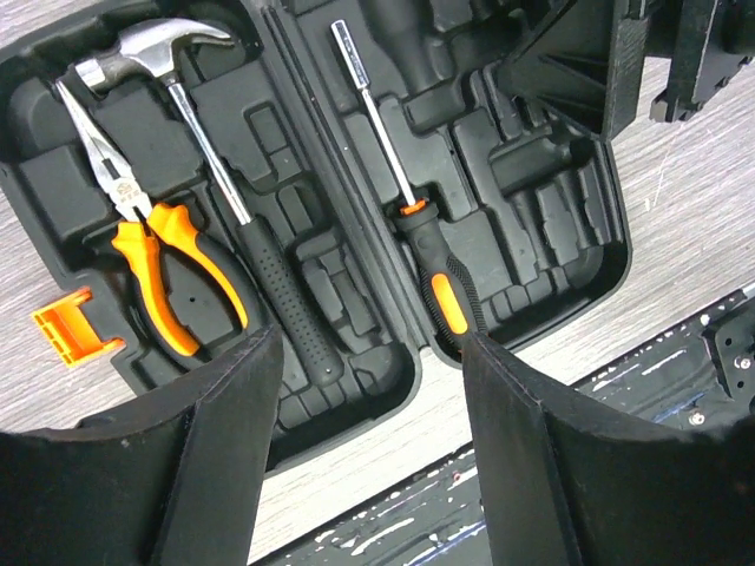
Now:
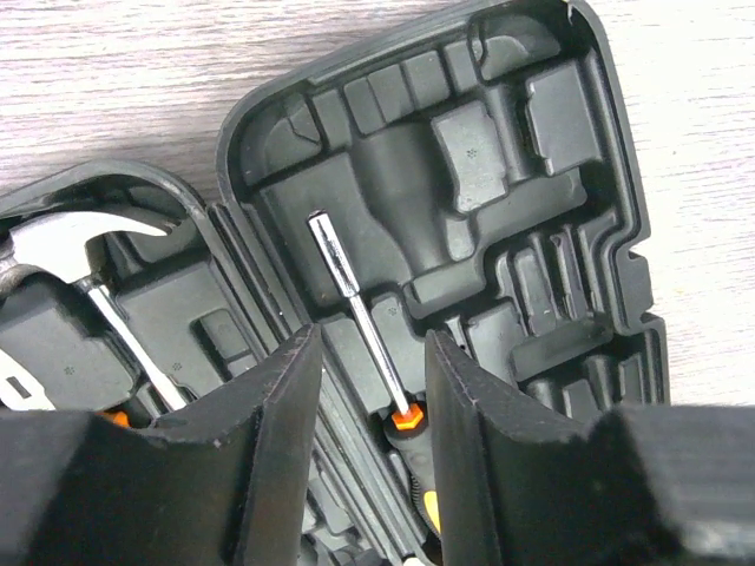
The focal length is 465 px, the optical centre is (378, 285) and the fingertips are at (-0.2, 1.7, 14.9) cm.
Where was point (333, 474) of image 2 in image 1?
[356, 254]
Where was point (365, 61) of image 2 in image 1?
out of view
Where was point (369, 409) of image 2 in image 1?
[383, 200]
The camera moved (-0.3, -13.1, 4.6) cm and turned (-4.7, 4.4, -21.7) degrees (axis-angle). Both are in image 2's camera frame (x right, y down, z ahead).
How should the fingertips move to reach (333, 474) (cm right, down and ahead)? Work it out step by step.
In image 1: (356, 254)
Lens distortion: small
Without the rotation = (356, 254) rotated by (4.7, -4.4, 21.7) degrees = (341, 203)
Parallax in y = 203 - 474 = -271 px
Pixels from centre = 203 - 285 = -82 px
Depth = (focal length × move down - pixels from centre × move ahead) / parallax = (465 × (-13.1) - (-82) × 4.6) / (-271) = (-6091.5 - (-377.2)) / (-271) = -5714.3 / (-271) = 21.1 cm
Right of the camera = (x - centre x) × depth / focal length = (333 - 378) × 21.1 / 465 = -2.0 cm
Down from the camera = (y - centre y) × depth / focal length = (474 - 285) × 21.1 / 465 = 8.6 cm
From the fingertips = (right, down, depth) - fingertips = (-2.0, 8.6, 21.1) - (-0.2, 1.7, 14.9) = (-1.8, 6.9, 6.2) cm
Is that point where the fingertips would close? no
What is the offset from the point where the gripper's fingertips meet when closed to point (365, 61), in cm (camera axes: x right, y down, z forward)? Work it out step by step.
In image 1: out of view, so can't triangulate
Depth by eye ≈ 15.1 cm
Right of the camera = (x - centre x) × depth / focal length = (365 - 378) × 15.1 / 465 = -0.4 cm
Down from the camera = (y - centre y) × depth / focal length = (61 - 285) × 15.1 / 465 = -7.3 cm
From the fingertips = (right, down, depth) - fingertips = (-0.4, -7.3, 15.1) - (-0.2, 1.7, 14.9) = (-0.2, -9.0, 0.2) cm
Is that point where the fingertips would close? no
